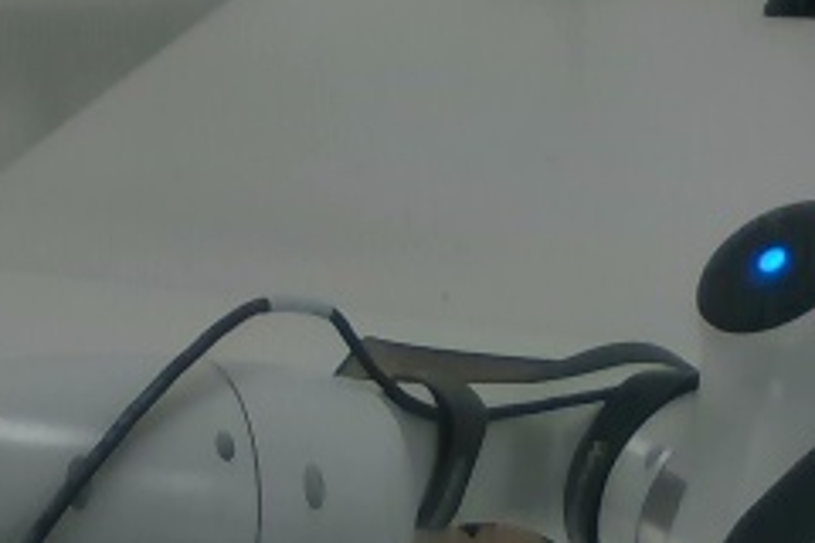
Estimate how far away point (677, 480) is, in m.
0.815
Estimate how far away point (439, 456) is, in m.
0.832
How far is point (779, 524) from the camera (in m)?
0.786
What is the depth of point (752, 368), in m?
0.787
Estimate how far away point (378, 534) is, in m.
0.683
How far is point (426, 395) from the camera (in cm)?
82.7
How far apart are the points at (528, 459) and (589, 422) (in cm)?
3.0
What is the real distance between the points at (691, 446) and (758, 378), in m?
0.042
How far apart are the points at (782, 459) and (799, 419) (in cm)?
1.7
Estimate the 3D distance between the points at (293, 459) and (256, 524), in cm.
2.4
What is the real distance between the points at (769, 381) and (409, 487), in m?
0.165
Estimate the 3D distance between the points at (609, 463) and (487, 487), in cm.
5.2
